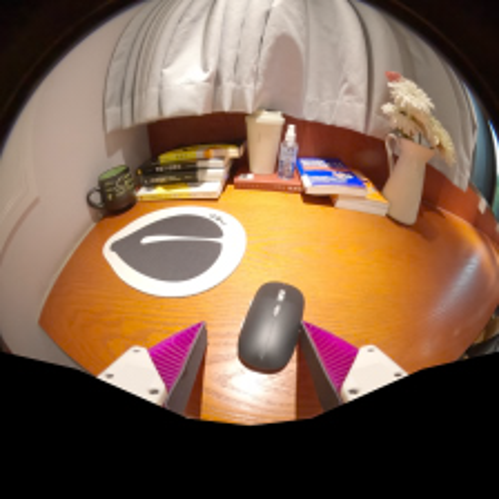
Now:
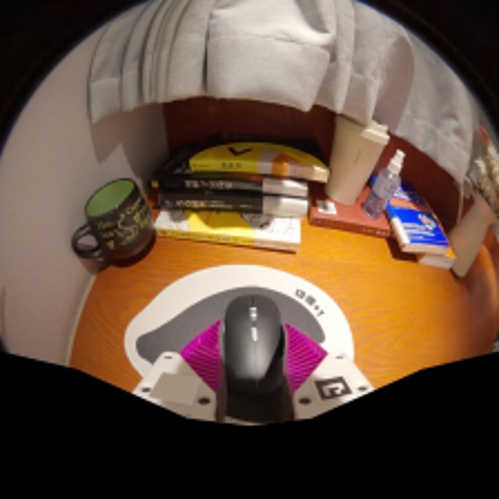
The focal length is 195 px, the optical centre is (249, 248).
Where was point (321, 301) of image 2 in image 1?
[226, 219]
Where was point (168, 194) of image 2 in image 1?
[146, 176]
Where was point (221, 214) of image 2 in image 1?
[175, 185]
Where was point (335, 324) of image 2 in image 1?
[232, 229]
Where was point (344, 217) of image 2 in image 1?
[258, 179]
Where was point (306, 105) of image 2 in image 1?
[199, 113]
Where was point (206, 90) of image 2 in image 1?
[160, 115]
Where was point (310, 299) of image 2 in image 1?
[218, 218]
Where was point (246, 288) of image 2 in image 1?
[179, 215]
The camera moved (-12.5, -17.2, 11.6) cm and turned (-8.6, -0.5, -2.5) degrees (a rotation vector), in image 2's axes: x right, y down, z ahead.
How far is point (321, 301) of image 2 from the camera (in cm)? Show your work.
Same point in image 1: (226, 219)
Lens distortion: too large to triangulate
Estimated depth ≈ 22.2 cm
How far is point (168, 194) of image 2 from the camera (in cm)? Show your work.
Same point in image 1: (146, 176)
Lens distortion: too large to triangulate
Estimated depth ≈ 26.7 cm
